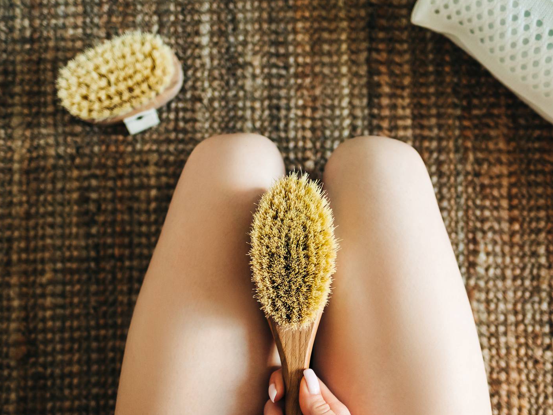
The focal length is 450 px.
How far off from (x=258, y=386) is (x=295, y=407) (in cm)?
5

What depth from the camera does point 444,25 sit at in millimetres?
624

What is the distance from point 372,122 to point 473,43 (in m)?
0.17

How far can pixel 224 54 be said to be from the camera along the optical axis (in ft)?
2.35

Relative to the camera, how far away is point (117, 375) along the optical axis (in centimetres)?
68

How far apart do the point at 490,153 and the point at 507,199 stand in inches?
3.0

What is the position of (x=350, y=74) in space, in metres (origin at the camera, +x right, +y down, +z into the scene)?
(0.12, -0.21, 0.71)

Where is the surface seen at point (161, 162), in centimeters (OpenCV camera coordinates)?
(-18, -7, 71)

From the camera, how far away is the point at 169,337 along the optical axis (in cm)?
47

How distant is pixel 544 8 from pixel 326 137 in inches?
12.8

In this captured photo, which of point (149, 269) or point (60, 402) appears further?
point (60, 402)

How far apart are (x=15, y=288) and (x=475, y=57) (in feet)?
2.52

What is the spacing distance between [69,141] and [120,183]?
0.34 ft

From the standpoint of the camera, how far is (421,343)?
0.45 meters

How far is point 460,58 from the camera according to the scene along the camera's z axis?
0.71 metres

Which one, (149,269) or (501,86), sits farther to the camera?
(501,86)

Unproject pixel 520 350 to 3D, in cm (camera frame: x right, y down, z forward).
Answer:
(37, 22, 67)

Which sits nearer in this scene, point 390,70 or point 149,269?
point 149,269

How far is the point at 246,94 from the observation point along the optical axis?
71 cm

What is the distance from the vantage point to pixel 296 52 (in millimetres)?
718

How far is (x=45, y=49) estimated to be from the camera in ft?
2.39
